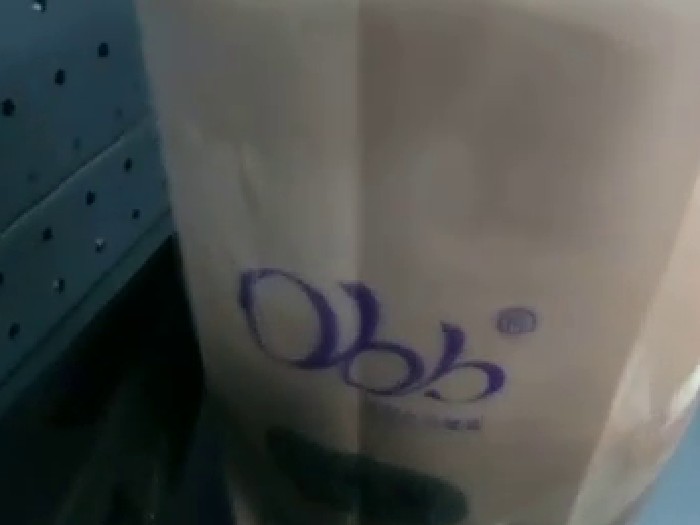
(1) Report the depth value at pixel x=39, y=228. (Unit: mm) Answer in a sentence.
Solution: Looking through the camera, pixel x=39, y=228 is about 249 millimetres away.
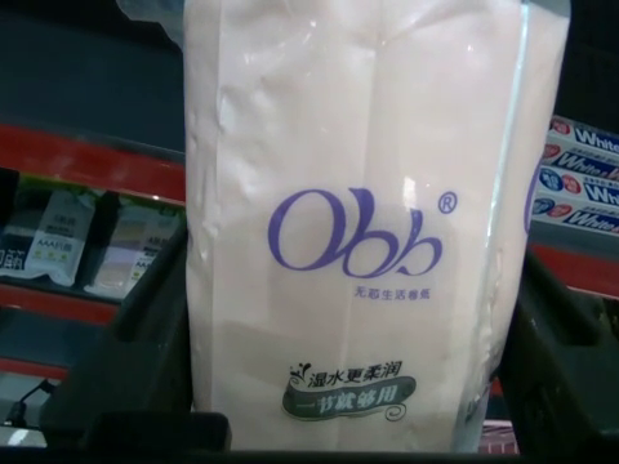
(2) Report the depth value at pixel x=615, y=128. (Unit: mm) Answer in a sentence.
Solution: Looking through the camera, pixel x=615, y=128 is about 531 millimetres away.
